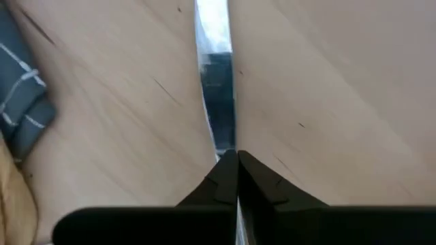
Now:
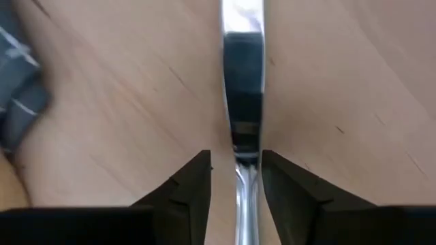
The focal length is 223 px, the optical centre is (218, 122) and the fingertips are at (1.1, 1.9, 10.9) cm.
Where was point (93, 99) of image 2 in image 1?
[93, 112]
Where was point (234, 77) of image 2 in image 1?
[211, 89]
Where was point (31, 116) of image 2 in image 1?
[40, 129]
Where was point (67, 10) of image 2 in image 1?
[69, 38]
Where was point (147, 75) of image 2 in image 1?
[139, 89]
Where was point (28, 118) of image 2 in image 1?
[37, 130]
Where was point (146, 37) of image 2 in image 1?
[136, 58]
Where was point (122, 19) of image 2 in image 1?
[115, 43]
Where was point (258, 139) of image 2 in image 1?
[234, 137]
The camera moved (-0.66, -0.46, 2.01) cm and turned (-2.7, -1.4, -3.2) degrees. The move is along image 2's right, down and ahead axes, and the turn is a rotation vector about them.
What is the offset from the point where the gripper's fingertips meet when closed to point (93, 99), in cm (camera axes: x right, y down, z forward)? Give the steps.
In image 1: (93, 112)
Lens distortion: small
Without the rotation = (93, 112) rotated by (2.7, 1.4, 3.2) degrees = (101, 95)
Disparity in x = 101 - 93 = 8 px, too small to triangulate
Depth by eye ≈ 11.5 cm
Right of the camera = (x - centre x) × depth / focal length = (93 - 218) × 11.5 / 223 = -6.4 cm
Down from the camera = (y - centre y) × depth / focal length = (99 - 122) × 11.5 / 223 = -1.2 cm
From the fingertips = (right, down, depth) - fingertips = (-6.4, -1.2, 11.5) - (1.1, 1.9, 10.9) = (-7.5, -3.1, 0.6) cm
Between the fingers? no
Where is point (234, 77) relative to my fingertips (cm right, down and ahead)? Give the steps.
In image 1: (211, 89)
Lens distortion: small
Without the rotation = (211, 89) rotated by (2.7, 1.4, 3.2) degrees = (219, 78)
Disparity in x = 219 - 234 = -15 px
Pixels from centre = 219 - 218 = 1 px
Depth = (focal length × move right - pixels from centre × move ahead) / disparity = (223 × (-0.66) - 1 × 2.01) / (-15) = (-147.18 - 2.01) / (-15) = -149.19 / (-15) = 9.9 cm
Right of the camera = (x - centre x) × depth / focal length = (234 - 218) × 9.9 / 223 = 0.7 cm
Down from the camera = (y - centre y) × depth / focal length = (77 - 122) × 9.9 / 223 = -2.0 cm
From the fingertips = (right, down, depth) - fingertips = (0.7, -2.0, 9.9) - (1.1, 1.9, 10.9) = (-0.4, -3.9, -1.0) cm
Between the fingers? no
